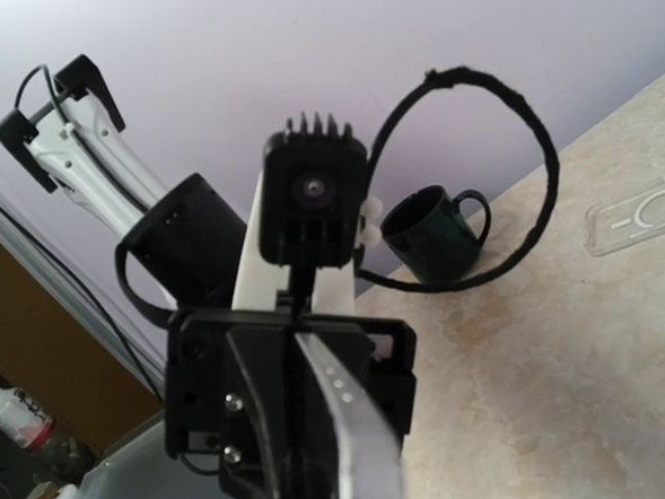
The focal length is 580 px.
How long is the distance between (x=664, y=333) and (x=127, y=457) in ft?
2.543

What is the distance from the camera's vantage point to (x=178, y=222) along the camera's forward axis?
28.5 centimetres

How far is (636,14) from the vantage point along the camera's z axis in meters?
0.691

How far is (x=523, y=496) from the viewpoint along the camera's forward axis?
357mm

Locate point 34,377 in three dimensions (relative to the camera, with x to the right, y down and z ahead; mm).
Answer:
(-812, 349, 1446)

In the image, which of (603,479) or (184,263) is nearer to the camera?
(184,263)

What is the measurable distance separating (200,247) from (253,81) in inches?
18.51

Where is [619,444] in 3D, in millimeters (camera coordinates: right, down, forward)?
(185, 126, 338)

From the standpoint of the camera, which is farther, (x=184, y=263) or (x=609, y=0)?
(x=609, y=0)

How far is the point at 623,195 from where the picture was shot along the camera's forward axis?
54.0 cm

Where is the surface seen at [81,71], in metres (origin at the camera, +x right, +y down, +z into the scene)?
(-0.186, -0.132, 0.398)

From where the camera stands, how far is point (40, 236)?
30.26 inches

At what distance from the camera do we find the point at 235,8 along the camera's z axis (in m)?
0.671

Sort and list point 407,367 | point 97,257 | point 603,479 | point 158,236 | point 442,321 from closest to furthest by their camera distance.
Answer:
point 407,367
point 158,236
point 603,479
point 442,321
point 97,257

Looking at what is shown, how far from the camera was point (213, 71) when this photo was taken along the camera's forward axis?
69.9cm

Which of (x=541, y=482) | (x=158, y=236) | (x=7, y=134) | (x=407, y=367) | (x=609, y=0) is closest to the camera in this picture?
(x=407, y=367)

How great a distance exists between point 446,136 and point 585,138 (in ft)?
0.588

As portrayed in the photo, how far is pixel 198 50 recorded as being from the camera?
68.7 cm

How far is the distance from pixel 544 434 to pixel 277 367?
0.921ft

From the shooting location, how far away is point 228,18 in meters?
0.675

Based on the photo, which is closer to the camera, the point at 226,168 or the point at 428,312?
the point at 428,312

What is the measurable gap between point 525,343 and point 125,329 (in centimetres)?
58.9

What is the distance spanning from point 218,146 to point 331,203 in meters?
0.567
